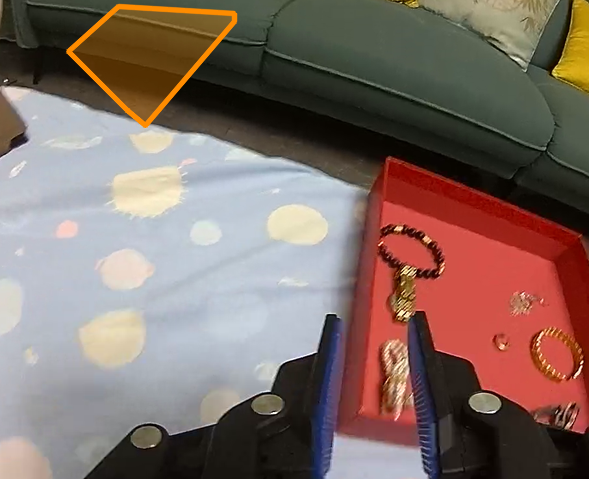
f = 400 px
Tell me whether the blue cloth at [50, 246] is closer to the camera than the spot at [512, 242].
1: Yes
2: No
1
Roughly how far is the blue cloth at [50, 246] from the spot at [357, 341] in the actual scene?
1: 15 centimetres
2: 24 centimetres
2
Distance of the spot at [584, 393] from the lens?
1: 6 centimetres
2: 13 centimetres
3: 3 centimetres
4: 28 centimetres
4
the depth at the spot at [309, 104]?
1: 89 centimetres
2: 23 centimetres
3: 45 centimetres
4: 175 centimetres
1
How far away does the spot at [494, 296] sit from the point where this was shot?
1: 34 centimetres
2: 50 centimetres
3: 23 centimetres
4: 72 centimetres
1
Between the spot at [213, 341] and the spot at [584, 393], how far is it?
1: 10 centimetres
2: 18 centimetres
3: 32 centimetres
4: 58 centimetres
3
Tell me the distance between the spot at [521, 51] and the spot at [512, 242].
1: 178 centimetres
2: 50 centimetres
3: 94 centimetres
3
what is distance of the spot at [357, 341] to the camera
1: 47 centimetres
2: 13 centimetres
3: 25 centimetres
3
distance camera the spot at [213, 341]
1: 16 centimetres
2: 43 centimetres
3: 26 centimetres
3
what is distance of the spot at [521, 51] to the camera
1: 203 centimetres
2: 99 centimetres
2
